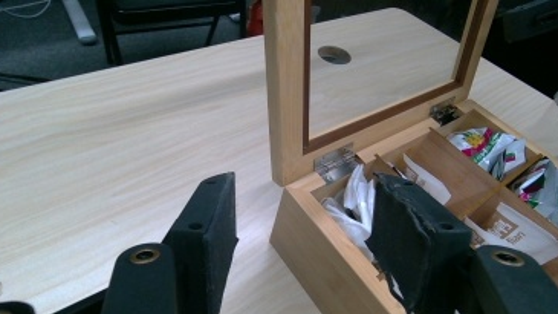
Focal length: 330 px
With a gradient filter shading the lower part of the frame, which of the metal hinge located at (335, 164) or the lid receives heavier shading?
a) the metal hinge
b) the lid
a
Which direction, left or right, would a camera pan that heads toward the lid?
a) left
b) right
b
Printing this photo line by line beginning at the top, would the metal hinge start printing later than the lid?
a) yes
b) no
a
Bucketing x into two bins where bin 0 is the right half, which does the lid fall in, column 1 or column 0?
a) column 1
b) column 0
b
